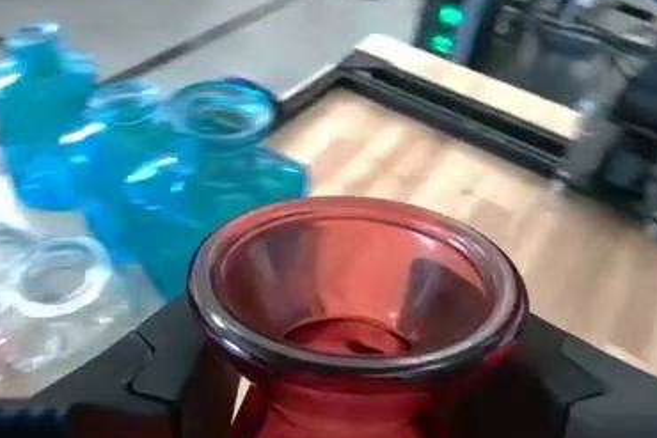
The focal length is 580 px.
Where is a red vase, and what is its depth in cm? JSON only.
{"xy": [361, 304], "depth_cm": 9.4}
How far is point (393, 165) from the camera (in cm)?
67.9
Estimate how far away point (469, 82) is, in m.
0.839
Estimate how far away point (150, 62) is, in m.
2.500
